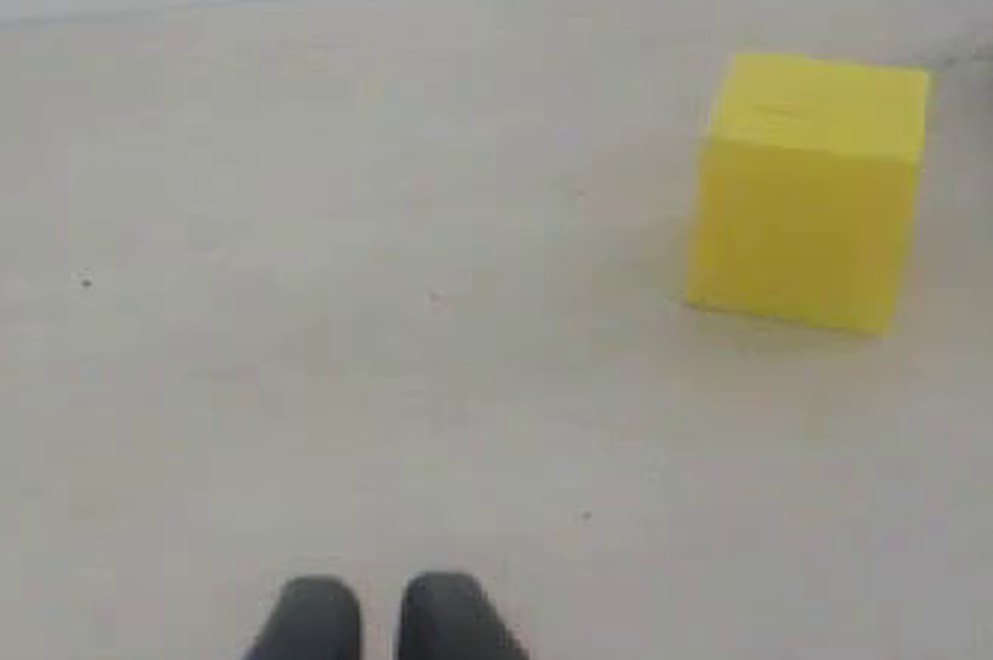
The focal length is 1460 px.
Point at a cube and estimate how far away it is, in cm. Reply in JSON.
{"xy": [810, 188], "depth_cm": 41.2}
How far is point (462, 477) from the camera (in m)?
0.382
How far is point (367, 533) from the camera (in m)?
0.366
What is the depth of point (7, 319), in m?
0.458
